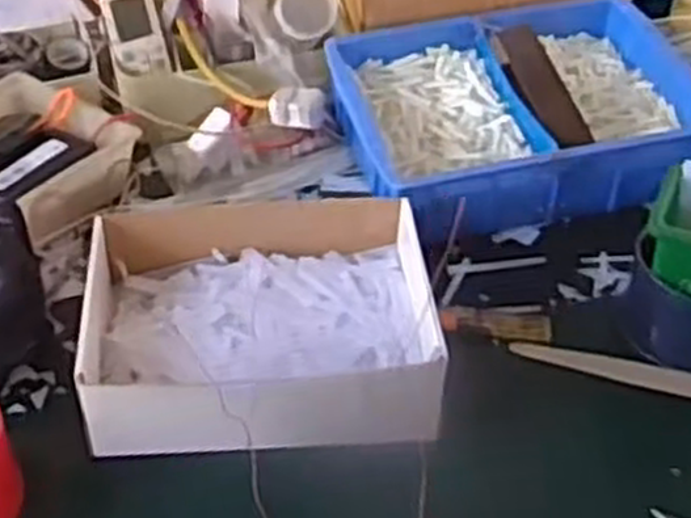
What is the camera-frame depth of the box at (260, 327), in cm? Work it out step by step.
Edges: (75, 353), (448, 350)
True size parallel to the image plane ≈ 26.5 cm
Size in pixels = √((448 - 75)² + (353 - 350)²) = 373 px
Focal length ≈ 1030 px
Depth = focal length · true size / size in pixels = 1030 · 26.5 / 373 = 73.2 cm
